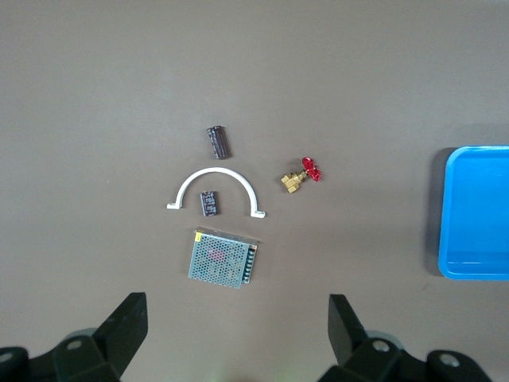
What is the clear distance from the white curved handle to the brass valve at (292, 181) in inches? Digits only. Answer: 2
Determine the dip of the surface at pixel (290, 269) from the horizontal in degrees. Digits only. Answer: 0
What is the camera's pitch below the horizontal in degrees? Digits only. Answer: 82
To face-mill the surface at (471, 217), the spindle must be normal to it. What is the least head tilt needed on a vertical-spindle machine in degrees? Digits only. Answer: 0
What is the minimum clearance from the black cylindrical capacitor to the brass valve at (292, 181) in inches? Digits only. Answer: 4
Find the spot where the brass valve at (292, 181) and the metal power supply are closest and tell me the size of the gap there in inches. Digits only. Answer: 5
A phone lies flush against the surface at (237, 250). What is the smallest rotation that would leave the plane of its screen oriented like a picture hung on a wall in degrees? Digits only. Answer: 86
